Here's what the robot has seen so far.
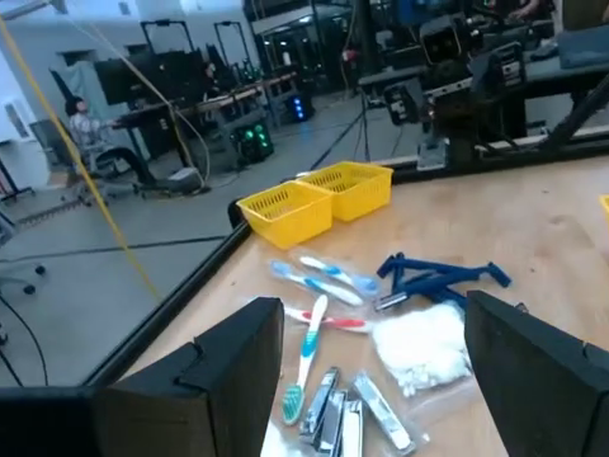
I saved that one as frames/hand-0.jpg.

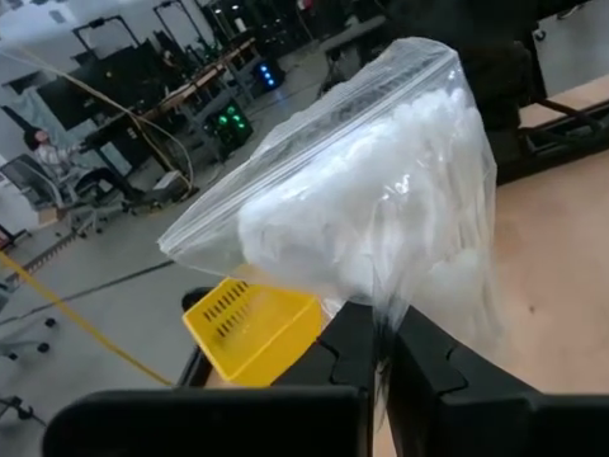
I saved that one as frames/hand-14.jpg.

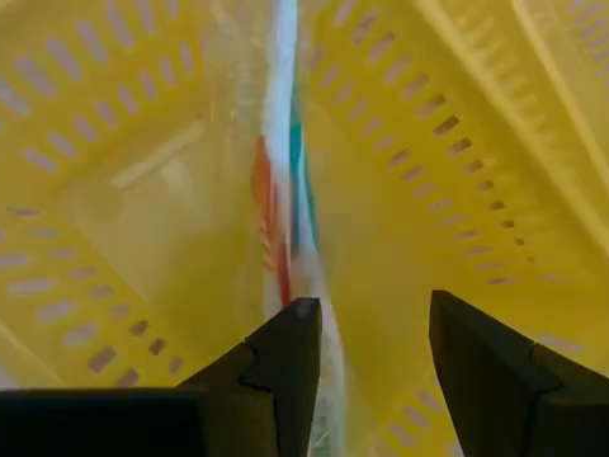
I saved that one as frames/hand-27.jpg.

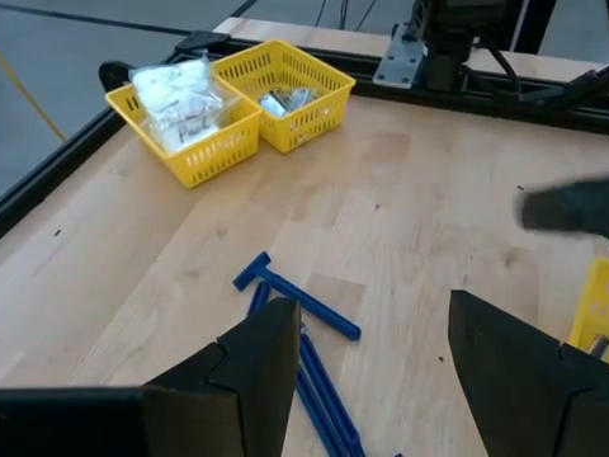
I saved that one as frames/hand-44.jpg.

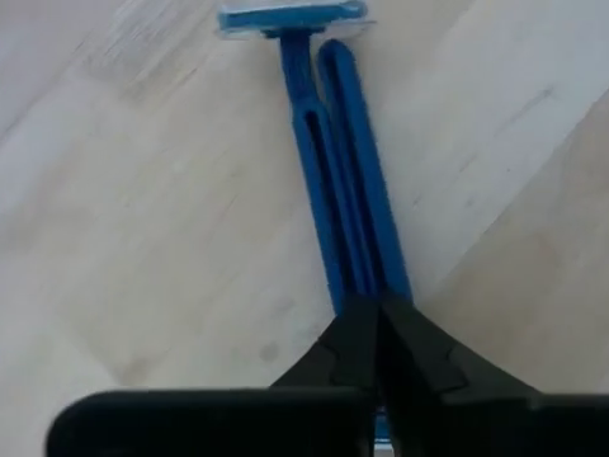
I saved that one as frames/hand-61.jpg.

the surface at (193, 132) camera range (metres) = 0.13
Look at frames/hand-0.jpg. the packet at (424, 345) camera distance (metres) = 0.33
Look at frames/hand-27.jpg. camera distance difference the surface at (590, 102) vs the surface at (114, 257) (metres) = 0.07
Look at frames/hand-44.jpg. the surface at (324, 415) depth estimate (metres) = 0.27
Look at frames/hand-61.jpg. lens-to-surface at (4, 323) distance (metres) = 0.14
